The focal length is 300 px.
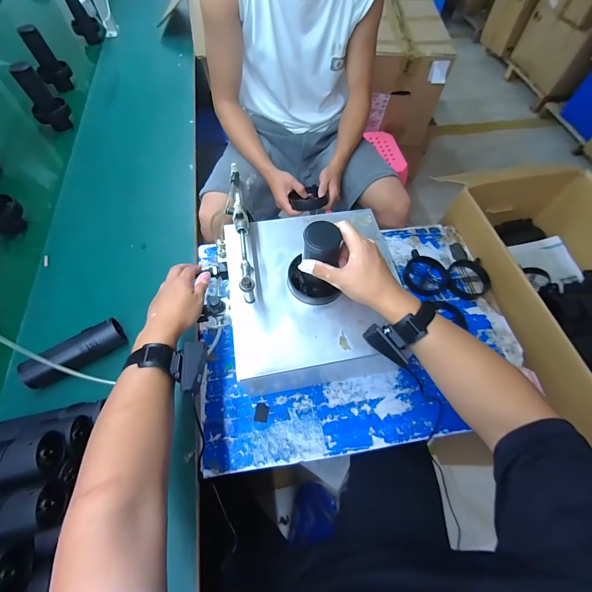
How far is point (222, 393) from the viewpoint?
590 millimetres

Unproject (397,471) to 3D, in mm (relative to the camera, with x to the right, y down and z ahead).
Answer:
(217, 374, 634)

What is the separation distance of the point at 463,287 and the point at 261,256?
0.50 m

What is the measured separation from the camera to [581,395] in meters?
0.56

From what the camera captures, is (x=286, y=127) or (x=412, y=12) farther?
(x=412, y=12)

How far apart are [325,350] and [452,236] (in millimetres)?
548

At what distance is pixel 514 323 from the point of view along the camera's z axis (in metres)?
0.66

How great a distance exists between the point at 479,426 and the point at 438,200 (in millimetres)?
1690

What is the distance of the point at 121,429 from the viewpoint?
13.04 inches

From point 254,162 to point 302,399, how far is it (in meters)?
0.58

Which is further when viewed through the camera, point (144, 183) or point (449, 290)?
point (144, 183)

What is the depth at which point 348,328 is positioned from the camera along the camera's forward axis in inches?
19.16

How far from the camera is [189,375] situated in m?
0.41

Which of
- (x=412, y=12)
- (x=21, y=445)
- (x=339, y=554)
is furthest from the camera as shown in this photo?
(x=412, y=12)

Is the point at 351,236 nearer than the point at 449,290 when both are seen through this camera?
Yes

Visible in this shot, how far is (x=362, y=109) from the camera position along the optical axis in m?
0.80

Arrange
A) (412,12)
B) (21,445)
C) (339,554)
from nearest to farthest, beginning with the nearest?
(21,445)
(339,554)
(412,12)

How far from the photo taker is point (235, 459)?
1.753 ft

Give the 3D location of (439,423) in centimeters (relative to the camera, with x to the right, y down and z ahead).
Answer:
(27.6, 24.5, 56.8)

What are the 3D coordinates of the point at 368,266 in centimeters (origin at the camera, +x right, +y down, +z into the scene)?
(10.0, -4.0, 40.8)

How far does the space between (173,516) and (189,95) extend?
3.965 feet

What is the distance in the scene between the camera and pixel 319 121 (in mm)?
851

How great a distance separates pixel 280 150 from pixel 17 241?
2.370 feet
